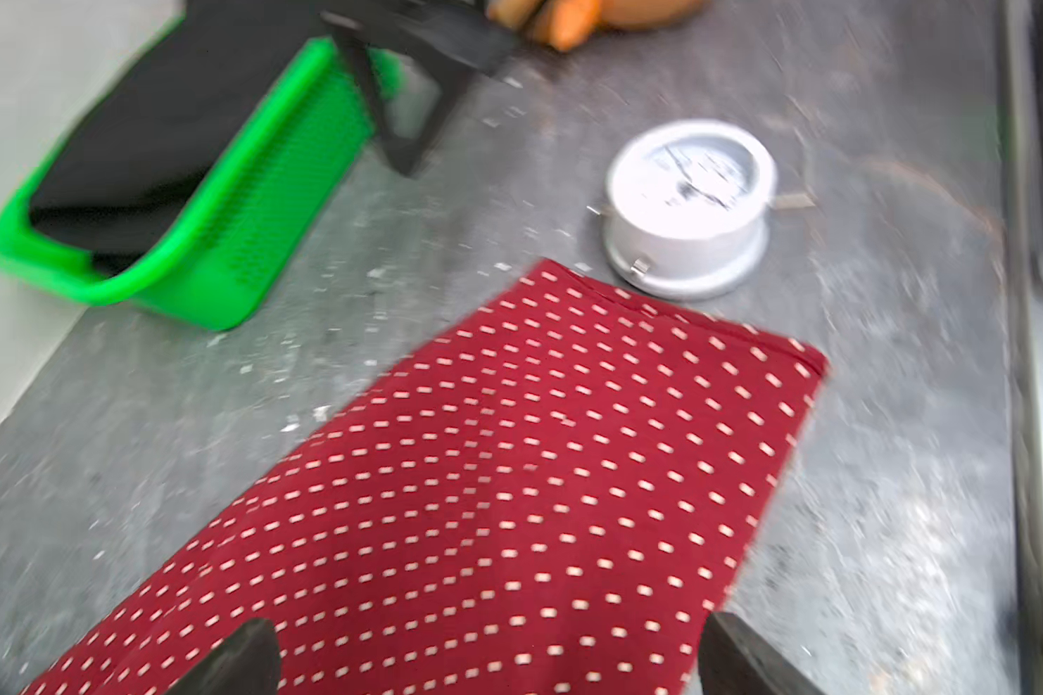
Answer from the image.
Which half of the picture would contain the part of the green basket at (205,275), right or left, after a flip that keeps the top and bottom edges where they are?
Answer:
right
Would it be wrong to say the part of the green basket at (205,275) is in the left half of the picture?
Answer:
no
